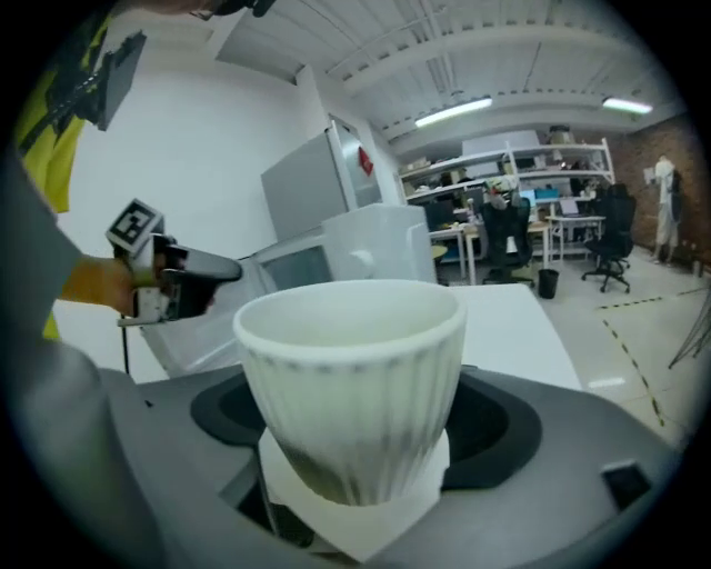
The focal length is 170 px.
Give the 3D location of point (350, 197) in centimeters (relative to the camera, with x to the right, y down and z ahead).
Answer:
(-2.0, -36.0, 65.7)

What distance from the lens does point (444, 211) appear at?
234.6 centimetres

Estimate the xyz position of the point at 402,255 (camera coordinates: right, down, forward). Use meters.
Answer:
(0.069, -0.042, 0.238)

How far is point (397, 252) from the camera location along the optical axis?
0.741 ft

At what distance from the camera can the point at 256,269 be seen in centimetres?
45.3

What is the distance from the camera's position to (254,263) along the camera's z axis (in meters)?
0.45

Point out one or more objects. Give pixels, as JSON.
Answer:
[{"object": "cup", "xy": [349, 379]}]

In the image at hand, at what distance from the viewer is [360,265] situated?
22.6 cm

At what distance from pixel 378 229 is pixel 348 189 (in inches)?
21.82

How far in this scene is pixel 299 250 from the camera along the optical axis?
34.1cm

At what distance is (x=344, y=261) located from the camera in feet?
0.81

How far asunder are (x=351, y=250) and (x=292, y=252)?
0.18 metres

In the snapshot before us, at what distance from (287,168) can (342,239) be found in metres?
0.81

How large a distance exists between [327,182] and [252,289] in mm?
555

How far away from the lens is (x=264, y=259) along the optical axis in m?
0.43
